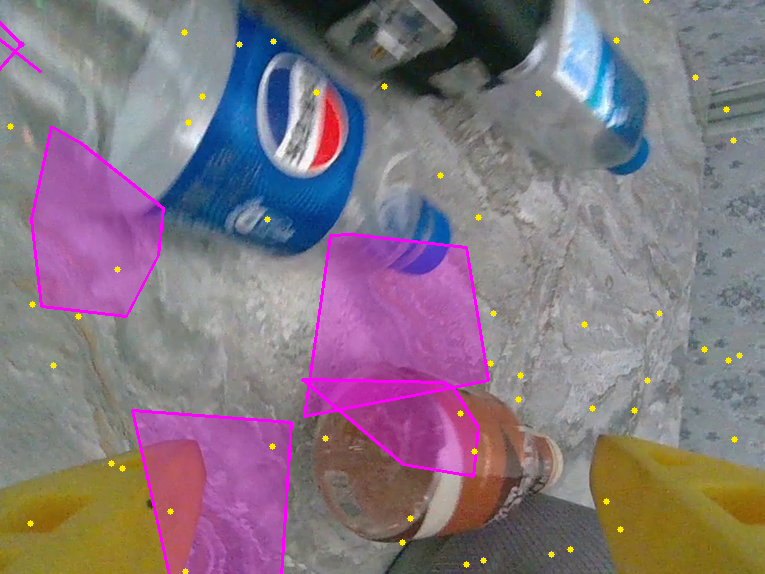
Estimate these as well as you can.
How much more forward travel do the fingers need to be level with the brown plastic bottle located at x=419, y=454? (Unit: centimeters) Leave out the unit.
4.0

